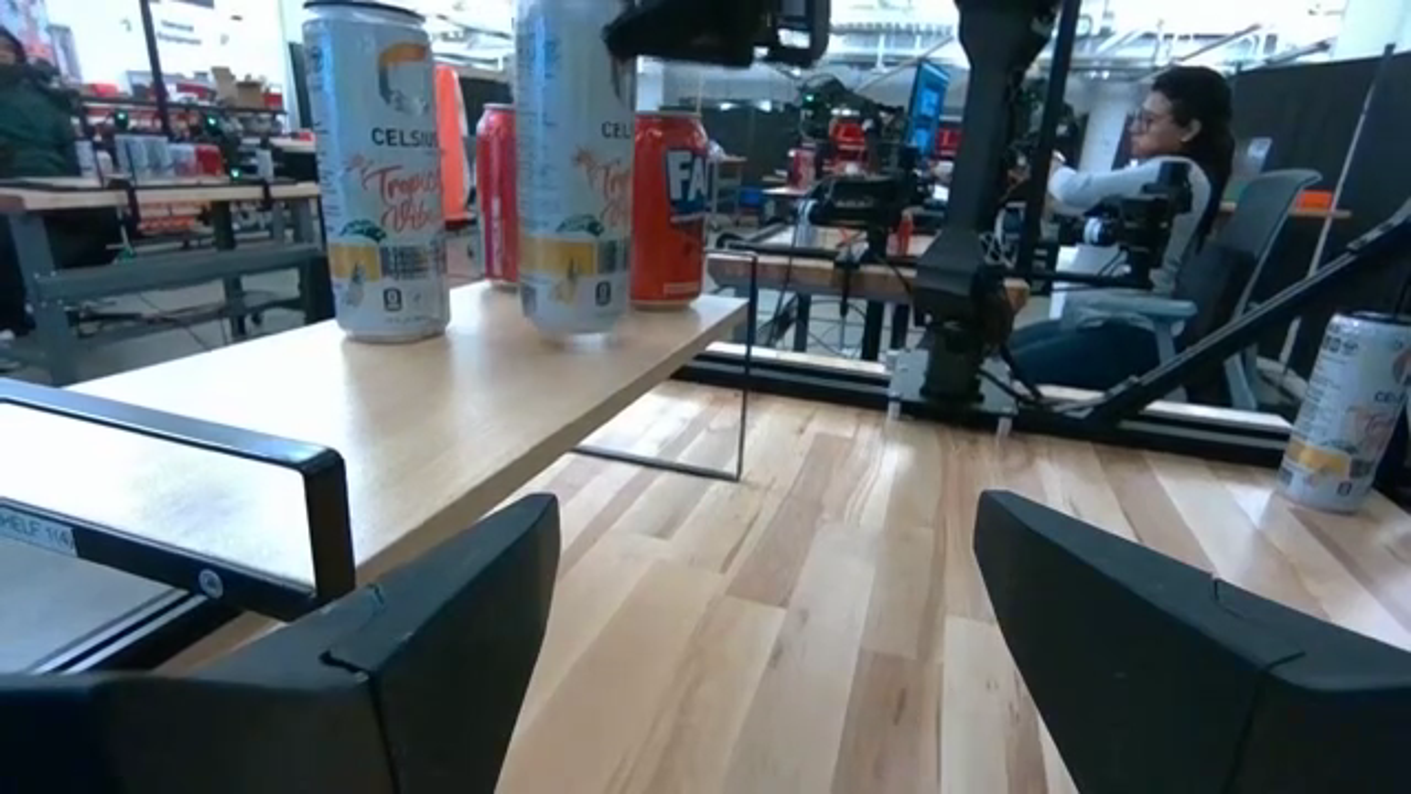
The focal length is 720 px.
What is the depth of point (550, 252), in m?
0.351
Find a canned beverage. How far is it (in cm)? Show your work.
Position in the image: (364, 36)
Endpoints: (320, 174), (439, 164)
Apparent size = sqrt((439 - 320)**2 + (174 - 164)**2) = 119 px
Physical size ~ 5.4 cm
Distance = focal length * physical size / apparent size = 720 * 5.4 / 119 = 32.7 cm
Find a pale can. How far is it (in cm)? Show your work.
Position in the image: (576, 87)
Endpoints: (519, 167), (631, 167)
Apparent size = 631 - 519 = 112 px
Physical size ~ 5.4 cm
Distance = focal length * physical size / apparent size = 720 * 5.4 / 112 = 34.7 cm
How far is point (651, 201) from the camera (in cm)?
44.1
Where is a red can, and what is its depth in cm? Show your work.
Position in the image: (497, 120)
Endpoints: (494, 104), (499, 285)
Apparent size = sqrt((499 - 494)**2 + (285 - 104)**2) = 181 px
Physical size ~ 11.9 cm
Distance = focal length * physical size / apparent size = 720 * 11.9 / 181 = 47.3 cm
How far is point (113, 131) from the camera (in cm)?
268.3
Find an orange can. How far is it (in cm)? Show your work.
Position in the image: (673, 144)
Endpoints: (666, 308), (672, 114)
Apparent size = sqrt((672 - 666)**2 + (308 - 114)**2) = 194 px
Physical size ~ 11.9 cm
Distance = focal length * physical size / apparent size = 720 * 11.9 / 194 = 44.2 cm
